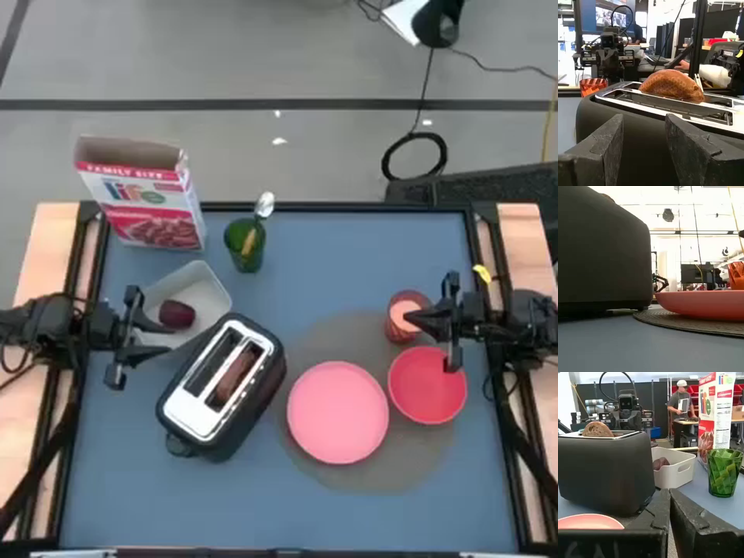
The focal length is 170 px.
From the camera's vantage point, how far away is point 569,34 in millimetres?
4499

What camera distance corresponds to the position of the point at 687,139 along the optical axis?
75 mm

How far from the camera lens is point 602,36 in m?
0.554

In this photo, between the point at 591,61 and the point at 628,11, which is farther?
the point at 628,11

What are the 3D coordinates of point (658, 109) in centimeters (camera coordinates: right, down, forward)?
(0.7, 1.8, 18.3)

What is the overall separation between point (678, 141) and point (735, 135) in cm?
8.2

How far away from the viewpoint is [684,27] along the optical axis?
13.825ft

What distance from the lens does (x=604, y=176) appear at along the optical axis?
5.9cm

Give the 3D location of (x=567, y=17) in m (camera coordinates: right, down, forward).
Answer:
(-2.331, -2.122, 4.413)

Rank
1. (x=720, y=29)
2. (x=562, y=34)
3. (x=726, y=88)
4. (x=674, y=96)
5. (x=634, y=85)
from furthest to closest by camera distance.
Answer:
(x=562, y=34) → (x=720, y=29) → (x=726, y=88) → (x=634, y=85) → (x=674, y=96)

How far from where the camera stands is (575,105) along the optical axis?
605mm

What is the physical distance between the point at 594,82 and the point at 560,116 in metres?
0.158

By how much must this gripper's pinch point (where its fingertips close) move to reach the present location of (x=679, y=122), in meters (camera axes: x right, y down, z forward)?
(0.019, -0.005, -0.018)

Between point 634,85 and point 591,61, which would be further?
point 591,61

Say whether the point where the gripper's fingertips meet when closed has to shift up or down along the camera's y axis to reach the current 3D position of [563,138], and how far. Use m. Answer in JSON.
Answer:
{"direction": "down", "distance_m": 0.098}

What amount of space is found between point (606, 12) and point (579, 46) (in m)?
0.322

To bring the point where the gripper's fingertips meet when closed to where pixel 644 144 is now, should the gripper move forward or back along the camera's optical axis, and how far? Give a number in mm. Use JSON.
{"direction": "forward", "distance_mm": 56}

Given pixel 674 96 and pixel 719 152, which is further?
pixel 674 96

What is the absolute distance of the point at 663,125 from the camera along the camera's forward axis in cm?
16.3

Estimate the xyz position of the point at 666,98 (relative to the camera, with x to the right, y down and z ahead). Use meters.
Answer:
(0.018, 0.007, 0.209)

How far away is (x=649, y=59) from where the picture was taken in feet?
4.045

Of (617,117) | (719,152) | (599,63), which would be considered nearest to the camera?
(719,152)

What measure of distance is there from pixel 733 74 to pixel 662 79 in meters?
0.726

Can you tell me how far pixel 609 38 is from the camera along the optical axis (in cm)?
55.6

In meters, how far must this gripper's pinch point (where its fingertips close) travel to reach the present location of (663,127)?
0.056

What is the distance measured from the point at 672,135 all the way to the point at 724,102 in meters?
0.150

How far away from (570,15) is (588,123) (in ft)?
17.208
